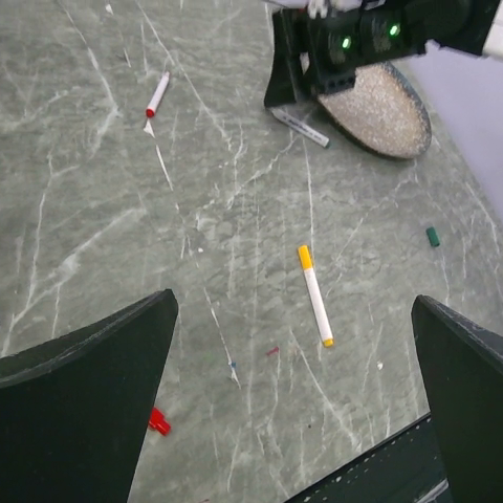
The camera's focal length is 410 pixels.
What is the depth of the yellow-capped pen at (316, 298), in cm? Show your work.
Real span ≈ 12.1 cm
Edges: (302, 246), (329, 346)
Span in pixels = √((329 − 302)² + (346 − 246)²) = 104 px
Depth = focal length × real span ÷ span in pixels = 410 × 12.1 ÷ 104 = 47.7 cm
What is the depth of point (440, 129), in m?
0.821
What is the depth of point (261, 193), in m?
0.511
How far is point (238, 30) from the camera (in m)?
0.638
